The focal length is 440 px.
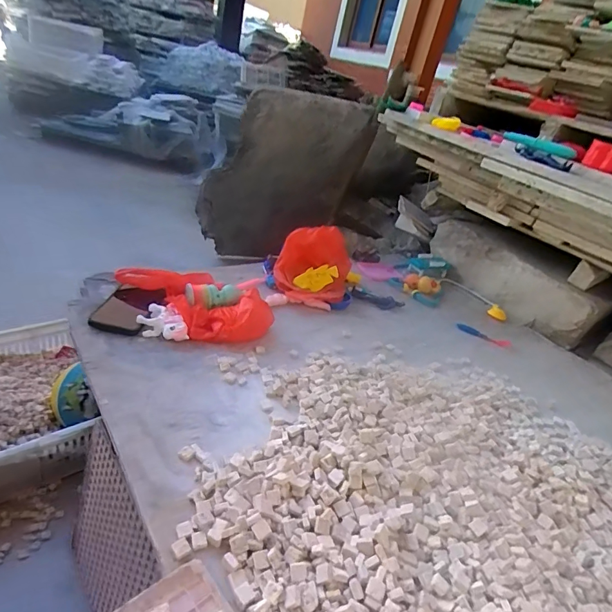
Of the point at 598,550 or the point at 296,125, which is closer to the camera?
the point at 598,550

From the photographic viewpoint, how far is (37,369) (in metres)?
1.168

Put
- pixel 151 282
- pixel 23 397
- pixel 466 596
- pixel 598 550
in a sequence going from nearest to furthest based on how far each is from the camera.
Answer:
pixel 466 596, pixel 598 550, pixel 151 282, pixel 23 397

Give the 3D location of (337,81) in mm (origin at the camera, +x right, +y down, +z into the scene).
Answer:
(169, -1192, 2343)

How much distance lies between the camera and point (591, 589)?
0.462 metres

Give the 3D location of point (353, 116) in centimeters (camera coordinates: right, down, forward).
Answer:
(14.0, -55.4, 128.9)

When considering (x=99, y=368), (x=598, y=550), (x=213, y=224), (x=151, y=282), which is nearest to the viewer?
(x=598, y=550)

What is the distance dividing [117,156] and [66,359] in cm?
166.0

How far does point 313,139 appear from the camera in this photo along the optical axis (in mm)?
1367

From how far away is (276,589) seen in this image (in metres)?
0.405

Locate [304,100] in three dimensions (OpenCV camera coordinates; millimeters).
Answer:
(-4, -558, 1200)

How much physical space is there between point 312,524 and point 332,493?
0.049m

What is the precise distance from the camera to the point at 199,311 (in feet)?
2.480

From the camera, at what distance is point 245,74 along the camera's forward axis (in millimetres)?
2207

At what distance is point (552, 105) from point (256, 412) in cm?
90.1

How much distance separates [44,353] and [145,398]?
0.765 metres

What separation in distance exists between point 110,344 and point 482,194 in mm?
925

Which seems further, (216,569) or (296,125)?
(296,125)

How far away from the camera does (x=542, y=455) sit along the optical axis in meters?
0.617

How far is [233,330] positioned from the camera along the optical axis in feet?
2.472

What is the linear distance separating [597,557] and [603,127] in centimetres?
79.1

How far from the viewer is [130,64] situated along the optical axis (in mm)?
2023

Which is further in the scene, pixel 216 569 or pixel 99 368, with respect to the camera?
pixel 99 368
